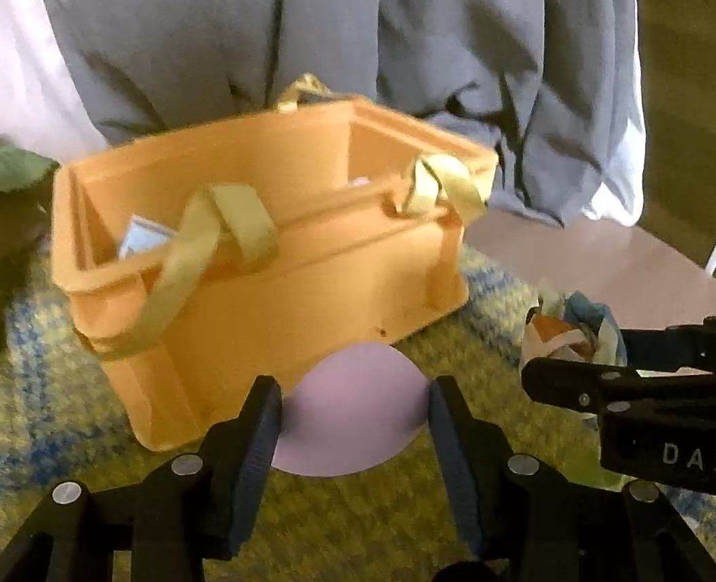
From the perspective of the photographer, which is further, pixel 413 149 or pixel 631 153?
pixel 631 153

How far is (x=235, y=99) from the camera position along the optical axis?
384 millimetres

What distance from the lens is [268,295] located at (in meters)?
0.235

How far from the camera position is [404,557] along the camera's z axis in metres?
0.201

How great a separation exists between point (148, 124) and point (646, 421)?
469mm

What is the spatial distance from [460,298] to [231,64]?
31.1 cm

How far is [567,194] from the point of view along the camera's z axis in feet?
1.642

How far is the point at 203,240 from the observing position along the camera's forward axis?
0.581ft

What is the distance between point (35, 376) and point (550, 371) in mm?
370

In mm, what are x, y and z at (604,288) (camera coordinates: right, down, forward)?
(277, -1, 415)

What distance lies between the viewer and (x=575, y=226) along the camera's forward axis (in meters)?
0.520

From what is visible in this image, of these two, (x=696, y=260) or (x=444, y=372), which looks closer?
(x=444, y=372)

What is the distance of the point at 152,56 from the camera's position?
0.300 m

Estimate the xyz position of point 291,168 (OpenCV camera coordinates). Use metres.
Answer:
(-0.063, -0.117, 0.388)

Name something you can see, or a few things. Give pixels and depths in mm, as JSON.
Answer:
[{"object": "yellow-blue woven mat", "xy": [325, 553], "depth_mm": 201}, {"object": "orange plastic crate", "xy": [291, 287], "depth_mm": 243}]

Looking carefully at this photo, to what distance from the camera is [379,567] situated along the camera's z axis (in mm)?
196

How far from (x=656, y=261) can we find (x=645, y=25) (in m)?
0.339

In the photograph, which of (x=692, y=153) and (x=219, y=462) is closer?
(x=219, y=462)
